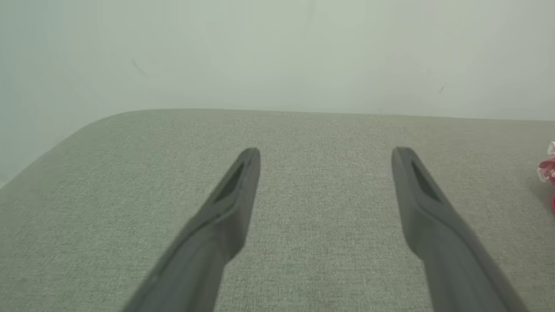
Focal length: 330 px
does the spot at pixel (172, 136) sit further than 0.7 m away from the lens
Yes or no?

no

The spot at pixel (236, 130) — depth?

approximately 0.437 m

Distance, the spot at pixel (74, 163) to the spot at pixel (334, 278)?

approximately 0.324 m

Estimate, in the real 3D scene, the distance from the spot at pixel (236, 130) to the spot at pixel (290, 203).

approximately 0.169 m

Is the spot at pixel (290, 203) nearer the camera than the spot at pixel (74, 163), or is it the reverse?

the spot at pixel (290, 203)

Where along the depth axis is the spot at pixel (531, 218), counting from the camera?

approximately 0.267 m

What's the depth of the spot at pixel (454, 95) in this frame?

approximately 0.626 m

